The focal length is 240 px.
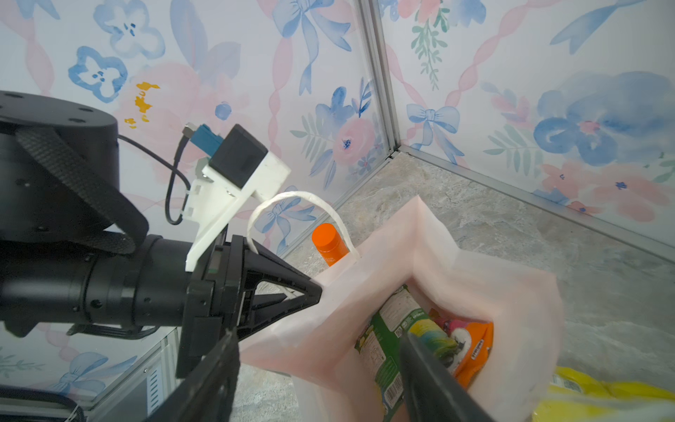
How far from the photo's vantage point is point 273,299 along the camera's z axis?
214 millimetres

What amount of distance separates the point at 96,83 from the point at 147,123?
0.07 m

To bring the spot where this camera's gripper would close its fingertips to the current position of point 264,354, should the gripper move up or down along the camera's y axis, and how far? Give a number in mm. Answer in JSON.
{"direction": "down", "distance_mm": 65}

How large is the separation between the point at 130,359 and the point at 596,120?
100.4cm

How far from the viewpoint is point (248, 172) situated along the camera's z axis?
0.15 m

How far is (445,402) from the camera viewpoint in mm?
63

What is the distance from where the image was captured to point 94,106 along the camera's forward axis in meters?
0.34

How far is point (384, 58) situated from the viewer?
21.87 inches

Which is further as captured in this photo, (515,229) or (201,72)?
(515,229)

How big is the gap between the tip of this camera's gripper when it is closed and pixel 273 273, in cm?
9.2

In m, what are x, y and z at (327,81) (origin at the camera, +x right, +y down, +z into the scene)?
(0.018, -0.276, 0.536)

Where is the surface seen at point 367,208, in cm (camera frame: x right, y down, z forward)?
(11.9, -0.6, 59.4)

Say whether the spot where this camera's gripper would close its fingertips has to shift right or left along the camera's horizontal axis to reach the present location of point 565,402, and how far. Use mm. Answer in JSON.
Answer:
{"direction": "right", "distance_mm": 279}

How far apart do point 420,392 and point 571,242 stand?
0.49 metres

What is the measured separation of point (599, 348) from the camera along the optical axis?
1.009 feet

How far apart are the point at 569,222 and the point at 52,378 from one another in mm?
1040

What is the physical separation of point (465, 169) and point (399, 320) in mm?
424

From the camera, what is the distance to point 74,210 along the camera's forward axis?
0.12 meters

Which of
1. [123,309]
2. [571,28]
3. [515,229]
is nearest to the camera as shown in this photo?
[123,309]

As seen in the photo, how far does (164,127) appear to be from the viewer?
39.9 cm

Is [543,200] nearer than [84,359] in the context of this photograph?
Yes

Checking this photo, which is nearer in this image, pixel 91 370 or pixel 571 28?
pixel 571 28

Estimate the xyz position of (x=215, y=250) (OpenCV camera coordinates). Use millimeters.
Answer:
(-76, 27, 172)

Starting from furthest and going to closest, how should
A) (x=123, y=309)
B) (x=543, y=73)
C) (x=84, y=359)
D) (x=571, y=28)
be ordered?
(x=84, y=359) → (x=543, y=73) → (x=571, y=28) → (x=123, y=309)

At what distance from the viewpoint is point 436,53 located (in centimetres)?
45.8

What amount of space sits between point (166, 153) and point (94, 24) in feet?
0.57

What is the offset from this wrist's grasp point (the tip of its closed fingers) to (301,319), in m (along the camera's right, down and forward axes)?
(-0.016, 0.043, 0.124)
